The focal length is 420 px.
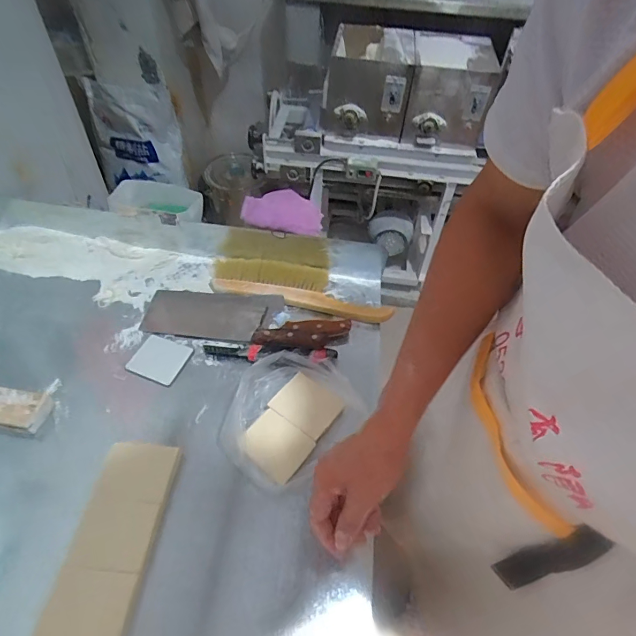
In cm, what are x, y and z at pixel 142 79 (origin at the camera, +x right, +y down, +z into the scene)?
(-70.3, -95.7, 169.6)

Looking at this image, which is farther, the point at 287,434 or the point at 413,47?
the point at 413,47

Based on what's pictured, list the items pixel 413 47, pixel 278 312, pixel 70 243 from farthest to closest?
1. pixel 413 47
2. pixel 70 243
3. pixel 278 312

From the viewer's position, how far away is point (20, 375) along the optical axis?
0.69 meters

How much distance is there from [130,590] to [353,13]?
1.78 m

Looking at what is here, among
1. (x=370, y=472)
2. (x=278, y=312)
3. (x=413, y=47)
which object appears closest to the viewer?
(x=370, y=472)

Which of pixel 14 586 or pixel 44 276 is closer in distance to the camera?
pixel 14 586

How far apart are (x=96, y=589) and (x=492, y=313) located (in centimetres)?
53.9

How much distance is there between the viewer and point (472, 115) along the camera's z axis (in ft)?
4.50

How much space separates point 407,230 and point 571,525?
1.68m

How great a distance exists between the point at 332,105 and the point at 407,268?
0.83 meters

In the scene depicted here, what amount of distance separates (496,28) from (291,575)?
1804 mm

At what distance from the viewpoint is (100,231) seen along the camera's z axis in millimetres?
858

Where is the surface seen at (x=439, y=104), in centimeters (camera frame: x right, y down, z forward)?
(38.9, -68.6, 135.7)

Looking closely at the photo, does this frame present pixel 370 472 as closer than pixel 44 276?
Yes

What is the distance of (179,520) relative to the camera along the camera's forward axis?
53.5 cm

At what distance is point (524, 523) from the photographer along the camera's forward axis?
424mm

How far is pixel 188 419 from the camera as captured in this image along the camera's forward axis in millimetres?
638

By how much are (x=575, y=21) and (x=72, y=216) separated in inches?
34.38

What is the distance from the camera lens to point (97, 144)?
5.762ft

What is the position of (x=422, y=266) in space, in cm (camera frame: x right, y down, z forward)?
(48.2, -23.9, 195.9)

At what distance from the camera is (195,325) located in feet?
2.45

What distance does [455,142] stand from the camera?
1.45 metres
